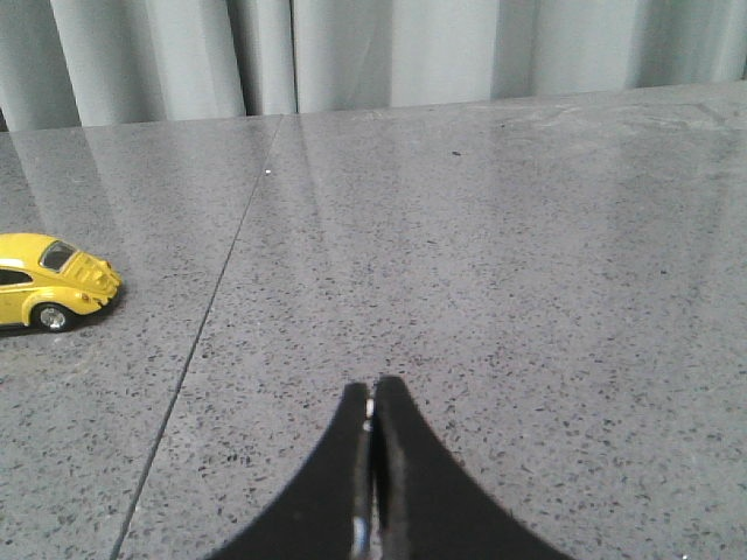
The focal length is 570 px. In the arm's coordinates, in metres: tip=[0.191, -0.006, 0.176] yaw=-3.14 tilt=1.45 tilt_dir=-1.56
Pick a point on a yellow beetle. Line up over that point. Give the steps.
Yellow beetle: at (53, 282)
Going straight down, the gripper lands: below the picture
Gap right in the picture ≈ -0.162 m
Gap up in the picture ≈ 0.154 m
Picture right, in the arm's axes = (cos(yaw), sin(yaw)) = (cos(-3.14), sin(-3.14)) = (-1.000, -0.002)
Picture up, in the arm's axes = (-sin(yaw), cos(yaw)) = (0.002, -1.000)
Move = gap right × picture right + gap up × picture up = -0.162 × (-1.000, -0.002) + 0.154 × (0.002, -1.000) = (0.162, -0.154) m
Target = tip + move = (0.191, -0.006) + (0.162, -0.154) = (0.353, -0.160) m
Length of the move = √(0.162² + (-0.154)²) = 0.224 m
Lined up before moving (within 0.02 m)? 0.224 ≥ 0.02, so no
